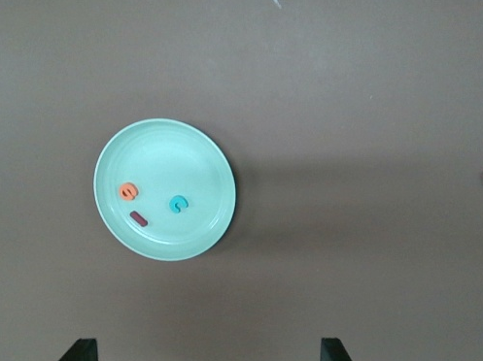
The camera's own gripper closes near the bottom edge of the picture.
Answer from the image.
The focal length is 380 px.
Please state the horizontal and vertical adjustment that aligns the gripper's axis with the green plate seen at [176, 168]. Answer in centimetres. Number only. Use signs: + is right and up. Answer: (-7.0, 8.0)
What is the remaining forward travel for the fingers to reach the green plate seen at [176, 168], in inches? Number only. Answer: 14.3
